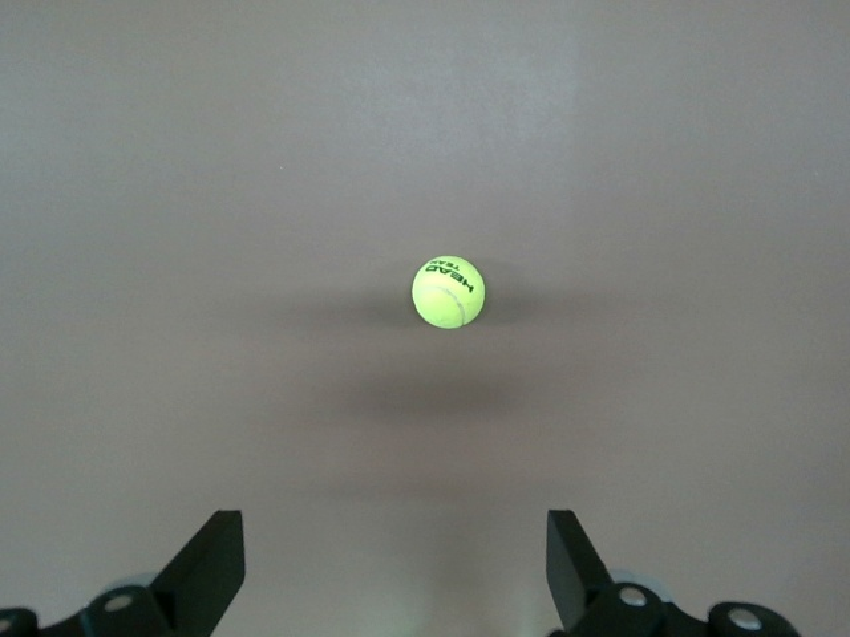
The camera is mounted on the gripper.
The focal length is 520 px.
How far ahead, along the approach direction, is the tennis ball seen at x=446, y=284 from the gripper fingers in cm?
29.0 centimetres
What lateral offset separates the tennis ball seen at x=446, y=284 from the gripper's fingertips in cm?
Right: 2.5 centimetres
To aim straight at the tennis ball seen at x=446, y=284, how far up or down in the gripper's frame should the gripper travel in cm?
Up: 7.1 centimetres
